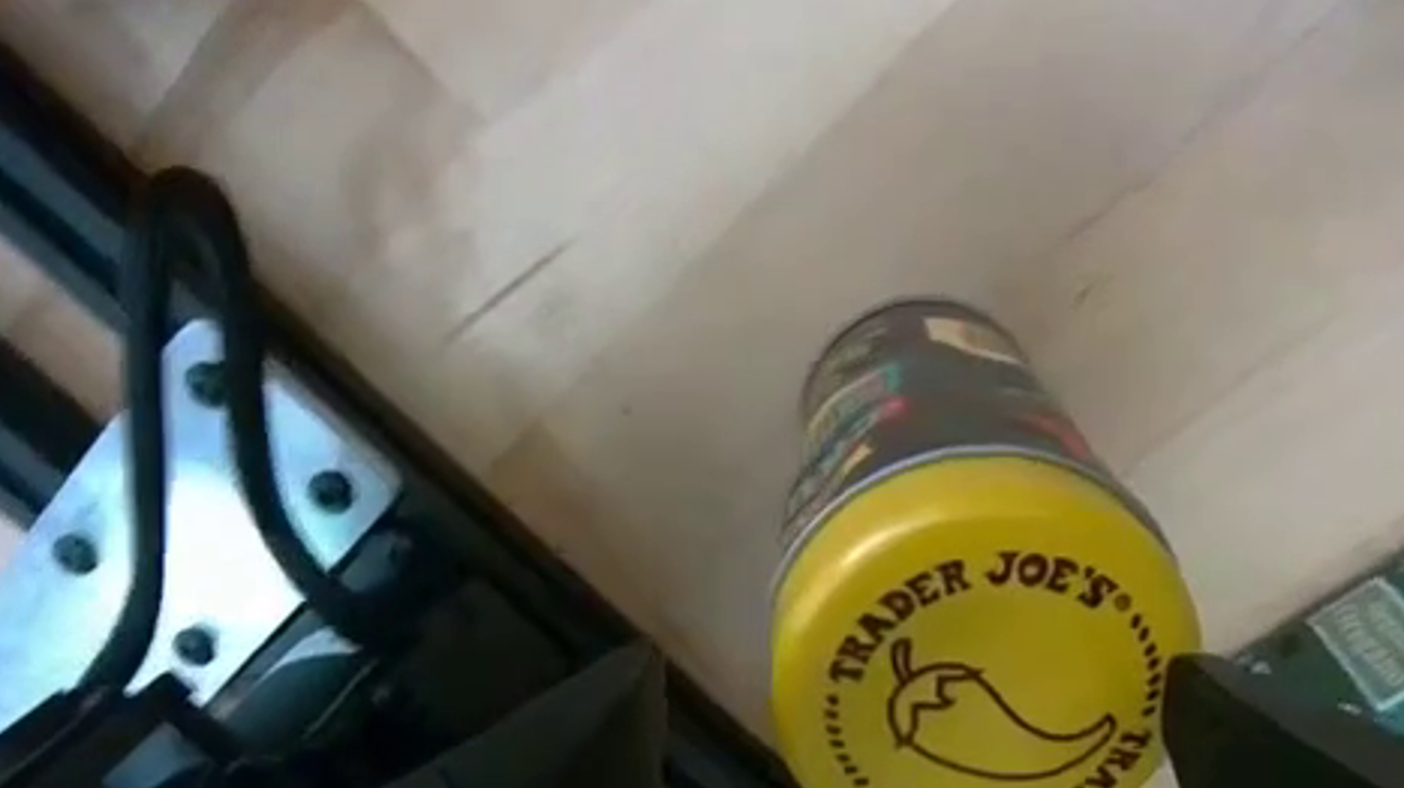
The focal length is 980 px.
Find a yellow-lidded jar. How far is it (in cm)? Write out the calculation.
Position in the image: (978, 684)
Opposite edges: (783, 556), (1194, 614)
Size in pixels = √((1194 − 783)² + (614 − 556)²) = 415 px
Physical size ≈ 4.9 cm
Depth = focal length × physical size ÷ size in pixels = 980 × 4.9 ÷ 415 = 11.6 cm
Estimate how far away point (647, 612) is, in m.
0.228
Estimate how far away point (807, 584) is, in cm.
11.3
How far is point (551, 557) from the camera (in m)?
0.220
